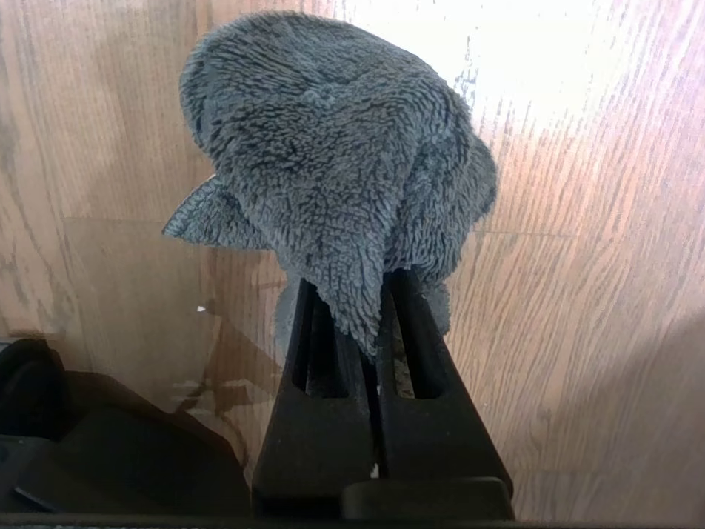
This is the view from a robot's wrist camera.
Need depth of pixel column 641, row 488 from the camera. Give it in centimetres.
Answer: 62.3 centimetres.
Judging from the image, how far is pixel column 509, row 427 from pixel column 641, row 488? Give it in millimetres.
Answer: Roughly 200 millimetres.
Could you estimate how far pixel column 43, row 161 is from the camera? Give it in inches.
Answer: 16.6 inches from the camera.
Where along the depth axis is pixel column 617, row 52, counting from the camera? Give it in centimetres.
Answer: 42.0 centimetres or so.
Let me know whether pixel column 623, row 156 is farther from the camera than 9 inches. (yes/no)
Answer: yes
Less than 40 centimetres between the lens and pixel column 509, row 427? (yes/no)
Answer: no
